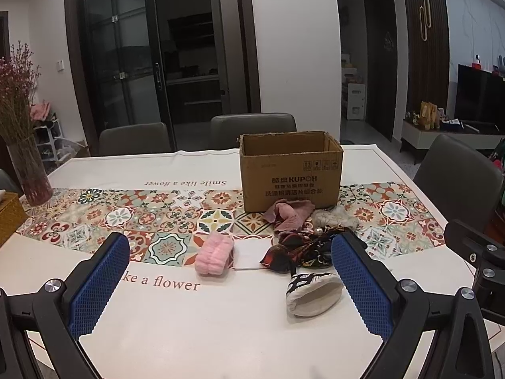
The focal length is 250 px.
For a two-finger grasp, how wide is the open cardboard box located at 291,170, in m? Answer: Close to 0.23 metres.
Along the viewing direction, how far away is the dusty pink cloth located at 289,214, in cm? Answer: That's 50 centimetres.
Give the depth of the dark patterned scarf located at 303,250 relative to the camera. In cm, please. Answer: About 42 centimetres.
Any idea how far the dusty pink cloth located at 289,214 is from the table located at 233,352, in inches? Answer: It's about 12 inches.
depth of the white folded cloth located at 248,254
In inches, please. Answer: It's 18 inches away.
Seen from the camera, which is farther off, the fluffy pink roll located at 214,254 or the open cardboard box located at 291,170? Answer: The open cardboard box, by depth.
